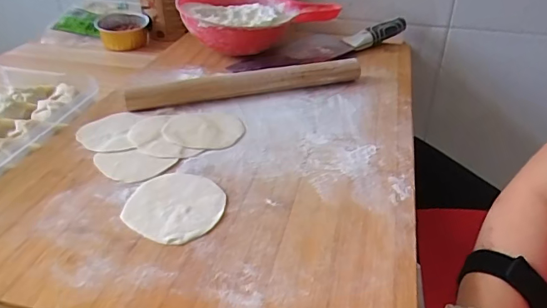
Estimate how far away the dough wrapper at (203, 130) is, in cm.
45.5
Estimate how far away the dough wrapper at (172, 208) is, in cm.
35.5
